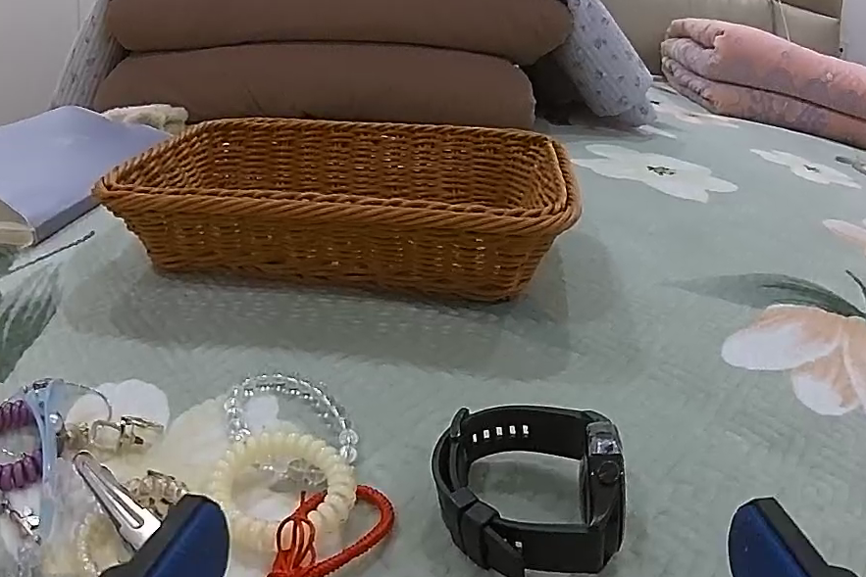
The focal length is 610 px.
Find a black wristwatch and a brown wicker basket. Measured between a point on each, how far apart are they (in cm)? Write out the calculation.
Black wristwatch: pixel (499, 544), depth ≈ 17.7 cm
Brown wicker basket: pixel (456, 213), depth ≈ 29.5 cm
Gap in the image plane ≈ 12.4 cm
Depth gap = 29.5 − 17.7 = 11.8 cm
Straight-line distance = √(gap in the image plane² + depth gap²) = √(12.4² + 11.8²) = 17.1 cm
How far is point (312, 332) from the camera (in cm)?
30.8
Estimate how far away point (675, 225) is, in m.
0.506
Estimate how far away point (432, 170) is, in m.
0.456
